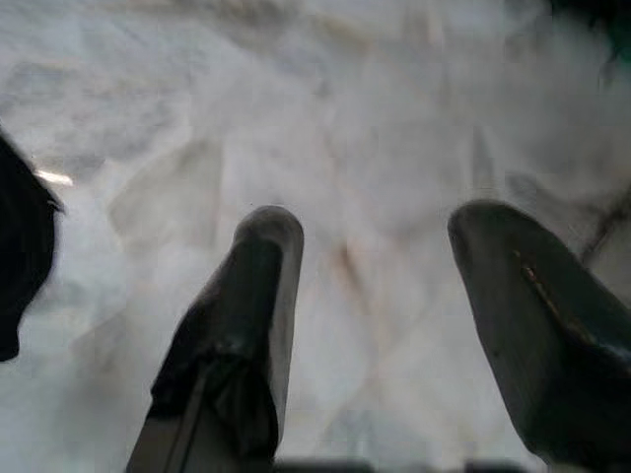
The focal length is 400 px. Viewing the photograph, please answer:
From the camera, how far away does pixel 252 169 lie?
3.377ft

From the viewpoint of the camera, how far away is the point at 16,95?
3.410ft

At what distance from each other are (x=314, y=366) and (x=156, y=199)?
1.725ft

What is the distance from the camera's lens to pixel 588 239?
1077 mm

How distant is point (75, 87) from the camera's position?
3.564 ft

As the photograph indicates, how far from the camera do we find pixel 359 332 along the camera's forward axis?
865 mm

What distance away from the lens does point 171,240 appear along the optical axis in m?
0.899

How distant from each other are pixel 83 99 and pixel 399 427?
111.4cm

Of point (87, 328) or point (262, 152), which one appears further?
point (262, 152)

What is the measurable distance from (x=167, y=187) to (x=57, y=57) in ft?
1.843

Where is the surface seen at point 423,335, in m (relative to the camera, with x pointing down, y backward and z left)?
(0.226, -0.882, -0.238)

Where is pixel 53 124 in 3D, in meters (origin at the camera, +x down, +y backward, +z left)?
(-0.272, -1.011, 0.658)

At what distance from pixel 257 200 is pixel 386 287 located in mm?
371

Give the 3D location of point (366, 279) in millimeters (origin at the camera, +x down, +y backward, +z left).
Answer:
(107, -922, -117)

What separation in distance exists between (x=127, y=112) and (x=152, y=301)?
543 millimetres

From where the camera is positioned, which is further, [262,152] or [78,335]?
[262,152]

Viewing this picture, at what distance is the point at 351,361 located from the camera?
0.836 metres

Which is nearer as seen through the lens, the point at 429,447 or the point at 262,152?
the point at 429,447

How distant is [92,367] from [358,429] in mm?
518

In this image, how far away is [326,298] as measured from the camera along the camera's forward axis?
0.888 meters

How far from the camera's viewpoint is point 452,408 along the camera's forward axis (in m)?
0.828
